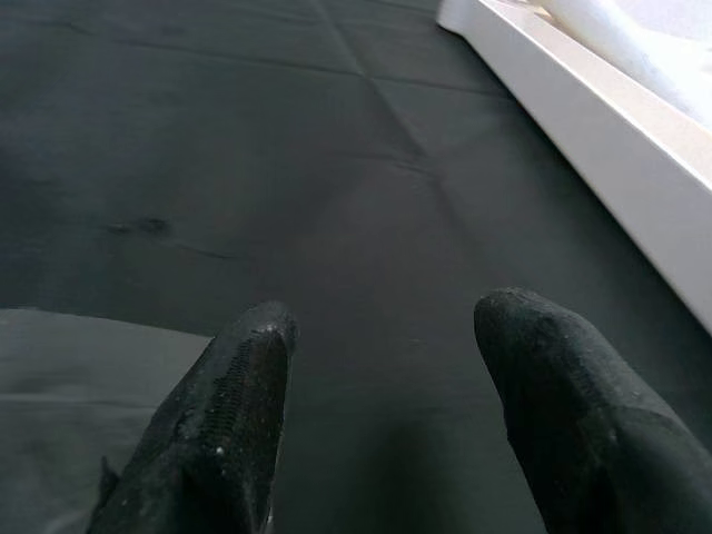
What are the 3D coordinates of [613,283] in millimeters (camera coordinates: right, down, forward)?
(109, 6, 193)

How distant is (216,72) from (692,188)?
23.3cm

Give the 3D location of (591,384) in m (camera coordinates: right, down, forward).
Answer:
(0.033, 0.016, 0.064)

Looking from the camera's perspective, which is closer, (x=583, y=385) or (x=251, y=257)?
(x=583, y=385)

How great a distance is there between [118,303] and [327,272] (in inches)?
2.57

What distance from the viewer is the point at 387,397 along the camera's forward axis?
119 millimetres

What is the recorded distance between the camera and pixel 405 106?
0.888 ft

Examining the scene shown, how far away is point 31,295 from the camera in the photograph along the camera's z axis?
123 millimetres

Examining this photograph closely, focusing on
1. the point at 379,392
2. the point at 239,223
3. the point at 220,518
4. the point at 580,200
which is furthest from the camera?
the point at 580,200

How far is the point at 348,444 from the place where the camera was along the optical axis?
0.348ft

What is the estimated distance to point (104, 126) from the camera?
0.186 meters

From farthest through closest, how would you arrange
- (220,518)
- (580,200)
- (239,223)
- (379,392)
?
(580,200)
(239,223)
(379,392)
(220,518)

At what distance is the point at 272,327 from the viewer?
8.6cm

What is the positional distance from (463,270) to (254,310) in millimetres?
102

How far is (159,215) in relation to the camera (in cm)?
15.9

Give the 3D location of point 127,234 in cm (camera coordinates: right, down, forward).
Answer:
(-7.5, -1.1, 14.8)

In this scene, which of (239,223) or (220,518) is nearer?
(220,518)

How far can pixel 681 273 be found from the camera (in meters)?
0.176

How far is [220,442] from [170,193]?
13.0cm

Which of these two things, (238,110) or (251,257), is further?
(238,110)

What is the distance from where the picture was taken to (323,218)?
177mm

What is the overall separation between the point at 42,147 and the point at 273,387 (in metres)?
0.155

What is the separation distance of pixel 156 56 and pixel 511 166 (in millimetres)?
200
